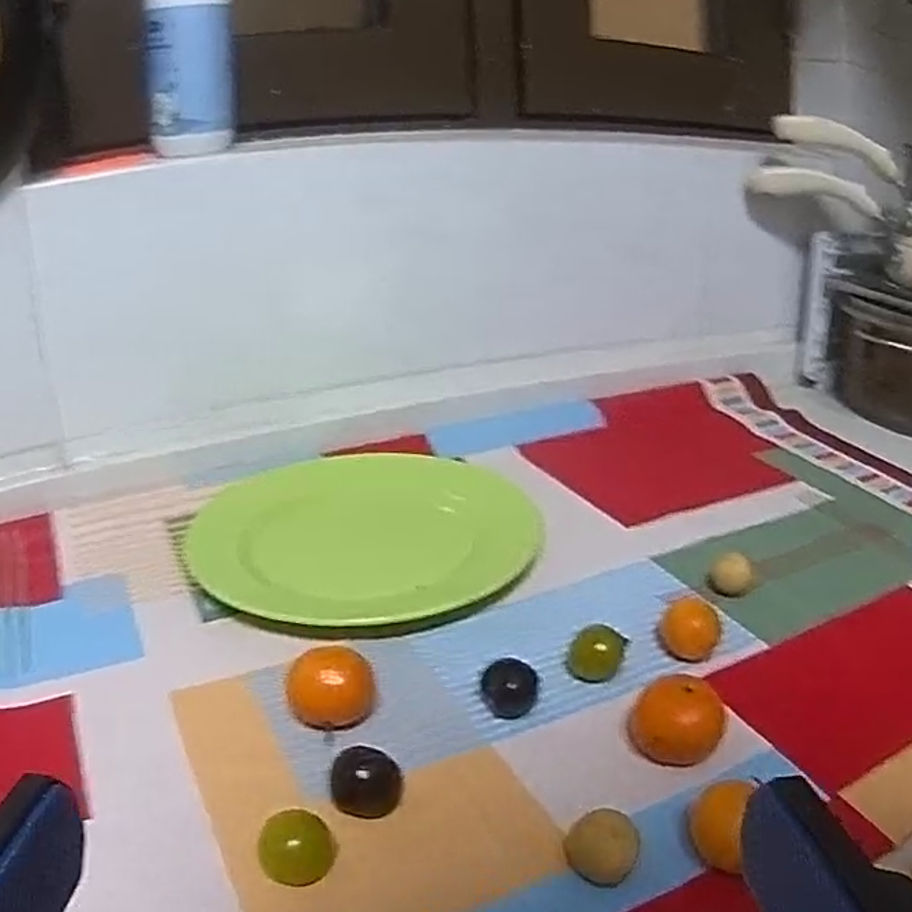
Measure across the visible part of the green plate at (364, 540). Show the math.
Actual span: about 21.9 cm
Opposite edges: (180, 544), (544, 544)
Span in pixels = 544 - 180 = 364 px
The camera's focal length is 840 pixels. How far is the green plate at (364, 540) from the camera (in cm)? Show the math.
Depth = focal length * actual span / span in pixels = 840 * 21.9 / 364 = 50.5 cm
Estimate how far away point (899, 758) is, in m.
0.332
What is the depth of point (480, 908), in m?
0.285
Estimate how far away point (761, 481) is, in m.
0.599
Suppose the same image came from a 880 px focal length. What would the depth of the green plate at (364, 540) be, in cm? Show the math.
Depth = focal length * actual span / span in pixels = 880 * 21.9 / 364 = 52.9 cm
